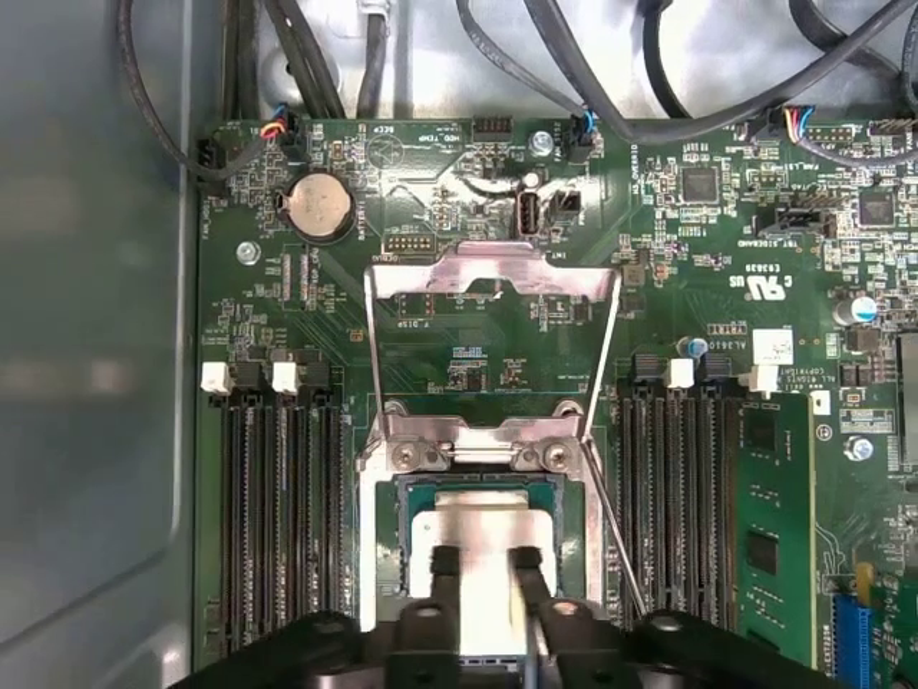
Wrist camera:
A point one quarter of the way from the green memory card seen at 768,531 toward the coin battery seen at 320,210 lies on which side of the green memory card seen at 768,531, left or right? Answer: Left
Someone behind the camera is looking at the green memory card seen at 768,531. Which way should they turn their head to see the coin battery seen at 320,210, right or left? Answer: Left
